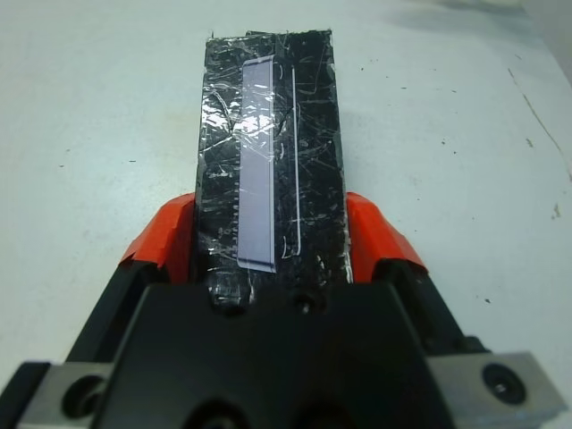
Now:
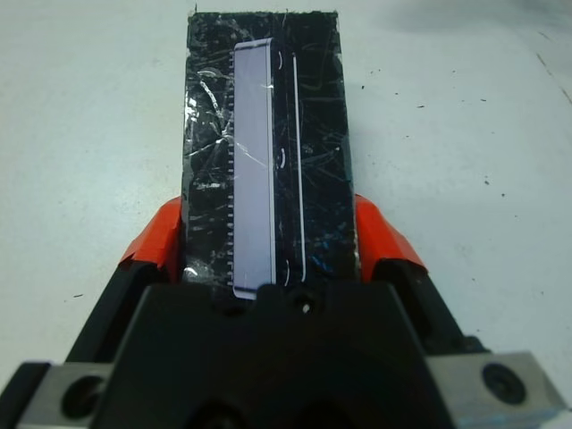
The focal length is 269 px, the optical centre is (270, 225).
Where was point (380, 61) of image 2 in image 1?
[379, 48]
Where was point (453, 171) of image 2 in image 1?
[411, 118]
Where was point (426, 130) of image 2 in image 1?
[400, 92]
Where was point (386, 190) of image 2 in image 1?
[360, 120]
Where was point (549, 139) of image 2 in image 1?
[495, 117]
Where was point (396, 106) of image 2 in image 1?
[382, 75]
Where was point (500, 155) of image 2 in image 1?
[450, 117]
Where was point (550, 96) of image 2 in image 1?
[508, 93]
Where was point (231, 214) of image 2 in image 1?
moved
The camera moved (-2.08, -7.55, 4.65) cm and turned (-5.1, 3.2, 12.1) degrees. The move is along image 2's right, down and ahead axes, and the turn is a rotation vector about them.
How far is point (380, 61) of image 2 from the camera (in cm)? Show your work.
Same point in image 1: (379, 48)
Lens distortion: small
Corrected for the turn = (379, 48) rotated by (5.1, -3.2, -12.1) degrees = (325, -4)
Shift in y = -4 − 61 = -65 px
Pixels from centre = -4 − 225 = -229 px
Depth = (focal length × move down − pixels from centre × move ahead) / shift = (269 × (-7.55) − (-229) × 4.65) / (-65) = (-2030.95 − (-1064.85)) / (-65) = -966.1 / (-65) = 14.9 cm
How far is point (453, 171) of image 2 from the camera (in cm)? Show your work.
Same point in image 1: (411, 118)
Lens distortion: small
Corrected for the turn = (411, 118) rotated by (5.1, -3.2, -12.1) degrees = (370, 66)
Shift in y = 66 − 171 = -105 px
Pixels from centre = 66 − 225 = -159 px
Depth = (focal length × move down − pixels from centre × move ahead) / shift = (269 × (-7.55) − (-159) × 4.65) / (-105) = (-2030.95 − (-739.35)) / (-105) = -1291.6 / (-105) = 12.3 cm
